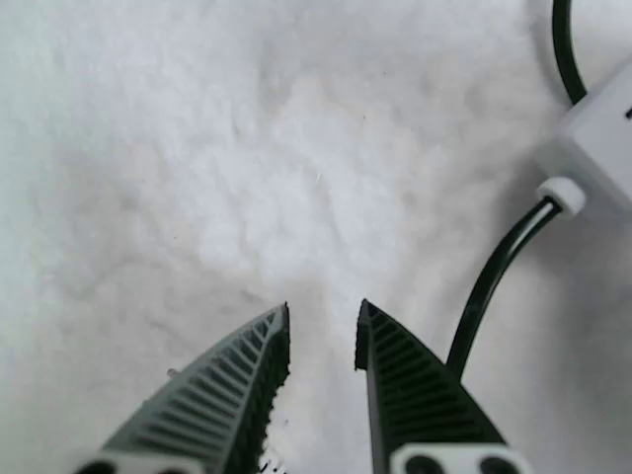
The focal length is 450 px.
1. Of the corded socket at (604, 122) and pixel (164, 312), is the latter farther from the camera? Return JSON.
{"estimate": true}
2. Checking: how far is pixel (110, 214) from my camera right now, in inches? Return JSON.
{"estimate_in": 6.1}
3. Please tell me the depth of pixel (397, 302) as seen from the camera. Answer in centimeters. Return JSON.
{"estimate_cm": 13.8}
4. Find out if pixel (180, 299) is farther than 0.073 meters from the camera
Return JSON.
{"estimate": true}
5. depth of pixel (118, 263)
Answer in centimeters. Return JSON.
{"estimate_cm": 15.5}
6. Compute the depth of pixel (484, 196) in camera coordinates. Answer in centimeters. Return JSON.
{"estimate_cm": 13.1}
